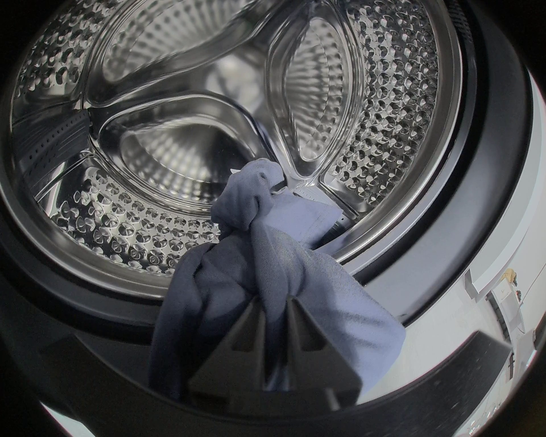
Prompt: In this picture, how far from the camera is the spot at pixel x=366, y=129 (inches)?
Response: 9.1in, roughly.

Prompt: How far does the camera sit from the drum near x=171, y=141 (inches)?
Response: The depth is 7.3in.

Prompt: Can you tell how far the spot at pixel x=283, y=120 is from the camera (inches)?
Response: 8.7in, roughly.

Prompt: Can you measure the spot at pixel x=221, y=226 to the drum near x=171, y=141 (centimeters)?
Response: Looks like 16.9cm.

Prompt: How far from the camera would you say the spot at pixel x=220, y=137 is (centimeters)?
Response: Estimated at 21.3cm.

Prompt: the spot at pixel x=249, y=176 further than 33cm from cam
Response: no

